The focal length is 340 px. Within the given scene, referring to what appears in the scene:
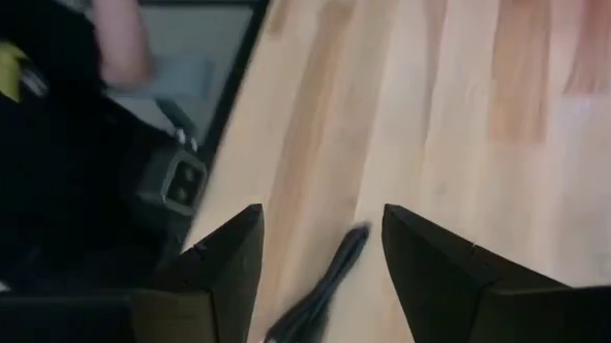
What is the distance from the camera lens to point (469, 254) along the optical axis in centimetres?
7.2

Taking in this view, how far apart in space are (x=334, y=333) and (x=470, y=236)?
0.121 m

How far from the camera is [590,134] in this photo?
0.251 metres

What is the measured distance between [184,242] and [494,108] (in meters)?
0.284

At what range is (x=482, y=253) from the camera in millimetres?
73

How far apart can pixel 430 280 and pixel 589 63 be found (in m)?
0.295

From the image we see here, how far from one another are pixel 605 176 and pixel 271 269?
0.252 m

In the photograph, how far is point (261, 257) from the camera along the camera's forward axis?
0.329 ft

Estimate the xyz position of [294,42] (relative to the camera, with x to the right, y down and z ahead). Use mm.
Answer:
(-12, -133, 344)

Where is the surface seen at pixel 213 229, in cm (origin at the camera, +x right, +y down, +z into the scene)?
(-8.1, 5.1, 29.3)

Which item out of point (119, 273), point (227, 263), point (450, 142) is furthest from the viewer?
point (119, 273)

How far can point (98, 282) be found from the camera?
298mm

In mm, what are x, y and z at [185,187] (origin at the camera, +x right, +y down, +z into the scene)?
(-106, 14, 293)

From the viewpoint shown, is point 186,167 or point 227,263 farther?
point 186,167

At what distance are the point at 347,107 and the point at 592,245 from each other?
0.202 m

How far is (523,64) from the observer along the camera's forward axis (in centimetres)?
28.1

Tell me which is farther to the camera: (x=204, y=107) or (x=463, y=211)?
(x=204, y=107)

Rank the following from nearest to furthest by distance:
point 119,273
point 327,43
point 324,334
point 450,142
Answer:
point 324,334, point 450,142, point 119,273, point 327,43

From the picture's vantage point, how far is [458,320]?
0.068 meters

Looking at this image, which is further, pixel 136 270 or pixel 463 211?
pixel 136 270

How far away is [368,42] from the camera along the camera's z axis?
324 millimetres

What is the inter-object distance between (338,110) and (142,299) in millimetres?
283

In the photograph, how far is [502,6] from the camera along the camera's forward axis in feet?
0.994
